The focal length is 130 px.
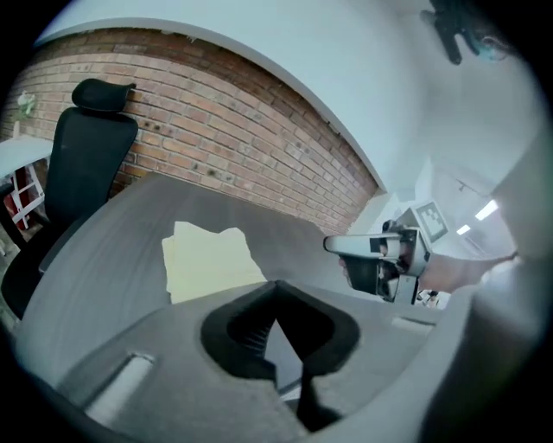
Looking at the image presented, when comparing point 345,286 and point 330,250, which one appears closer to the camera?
point 330,250

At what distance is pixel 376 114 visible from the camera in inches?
24.46

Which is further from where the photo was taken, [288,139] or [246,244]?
[288,139]

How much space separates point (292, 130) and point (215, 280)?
79.1 centimetres

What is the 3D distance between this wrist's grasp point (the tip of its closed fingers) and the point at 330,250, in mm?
93

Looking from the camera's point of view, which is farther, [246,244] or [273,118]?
[273,118]

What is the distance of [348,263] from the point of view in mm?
184

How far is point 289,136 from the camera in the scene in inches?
26.62

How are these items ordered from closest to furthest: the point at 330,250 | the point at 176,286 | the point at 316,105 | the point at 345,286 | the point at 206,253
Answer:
1. the point at 330,250
2. the point at 176,286
3. the point at 206,253
4. the point at 345,286
5. the point at 316,105

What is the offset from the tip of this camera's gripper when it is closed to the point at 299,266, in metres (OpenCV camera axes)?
(0.080, 0.131, 0.361)

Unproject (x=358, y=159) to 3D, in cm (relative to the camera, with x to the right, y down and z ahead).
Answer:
(69.1, -49.3, 94.4)

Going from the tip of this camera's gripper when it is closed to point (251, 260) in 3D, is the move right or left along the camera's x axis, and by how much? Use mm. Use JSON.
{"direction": "left", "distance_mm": 80}

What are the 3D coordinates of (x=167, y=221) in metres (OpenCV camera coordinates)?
(-0.327, 0.009, 0.326)

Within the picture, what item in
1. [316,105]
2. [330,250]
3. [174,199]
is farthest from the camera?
[316,105]

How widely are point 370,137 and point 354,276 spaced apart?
0.987 m

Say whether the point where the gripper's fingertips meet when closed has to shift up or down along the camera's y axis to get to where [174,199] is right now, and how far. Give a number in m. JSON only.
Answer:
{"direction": "up", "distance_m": 0.125}

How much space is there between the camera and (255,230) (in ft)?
1.801

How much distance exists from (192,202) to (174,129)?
1.270 ft

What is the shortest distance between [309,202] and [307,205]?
0.033 metres

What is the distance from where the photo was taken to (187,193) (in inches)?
20.32

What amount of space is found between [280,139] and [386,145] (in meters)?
0.903

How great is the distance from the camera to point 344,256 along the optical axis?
184mm

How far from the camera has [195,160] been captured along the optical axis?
0.571 m

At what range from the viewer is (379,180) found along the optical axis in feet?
3.353

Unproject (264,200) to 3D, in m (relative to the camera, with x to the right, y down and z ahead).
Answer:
(-0.073, -0.115, 0.838)

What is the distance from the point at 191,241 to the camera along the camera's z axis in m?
0.310

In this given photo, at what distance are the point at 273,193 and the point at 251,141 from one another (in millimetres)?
343
